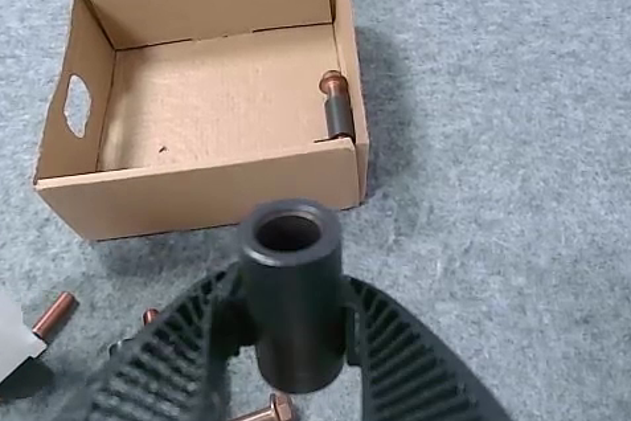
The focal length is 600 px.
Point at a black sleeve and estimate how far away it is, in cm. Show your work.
Position in the image: (294, 291)
Edge pixels: (244, 299), (342, 294)
Size in pixels = sqrt((342 - 244)^2 + (299 - 294)^2) = 98 px
Actual size ≈ 2.0 cm
Distance = focal length * actual size / size in pixels = 600 * 2.0 / 98 = 12.2 cm
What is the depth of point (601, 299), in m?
0.339
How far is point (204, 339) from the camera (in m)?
0.105
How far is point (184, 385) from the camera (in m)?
0.096
